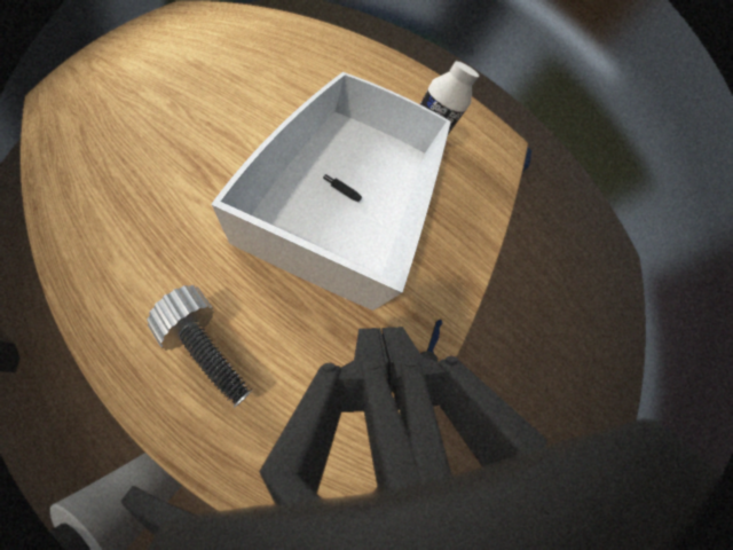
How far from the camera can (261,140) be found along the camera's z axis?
0.757ft

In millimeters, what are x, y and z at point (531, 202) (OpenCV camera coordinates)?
(1507, -662, 1905)

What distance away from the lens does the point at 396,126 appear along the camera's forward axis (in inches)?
10.37

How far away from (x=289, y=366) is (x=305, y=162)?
0.189 meters

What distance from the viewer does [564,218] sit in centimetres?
205.2

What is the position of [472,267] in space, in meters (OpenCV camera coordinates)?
(0.111, -0.008, 0.251)

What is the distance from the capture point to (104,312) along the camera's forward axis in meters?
0.135

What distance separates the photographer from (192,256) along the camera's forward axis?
177 mm

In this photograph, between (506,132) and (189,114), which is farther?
(506,132)

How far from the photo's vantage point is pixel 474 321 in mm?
1319

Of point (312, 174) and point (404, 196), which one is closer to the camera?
point (312, 174)

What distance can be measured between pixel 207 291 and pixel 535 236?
2.211 metres

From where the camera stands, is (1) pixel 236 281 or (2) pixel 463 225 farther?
(2) pixel 463 225

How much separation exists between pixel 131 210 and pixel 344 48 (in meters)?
0.457

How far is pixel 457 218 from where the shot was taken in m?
0.267

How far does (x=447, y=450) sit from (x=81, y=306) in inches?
56.54

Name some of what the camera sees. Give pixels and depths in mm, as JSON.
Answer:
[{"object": "key", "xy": [433, 342], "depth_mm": 210}, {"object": "bin", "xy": [307, 205], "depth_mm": 217}, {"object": "plug", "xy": [343, 188], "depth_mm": 223}, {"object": "bottle", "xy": [451, 93], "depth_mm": 215}, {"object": "bolt", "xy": [183, 325], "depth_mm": 131}]

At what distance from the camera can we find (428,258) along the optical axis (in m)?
0.238
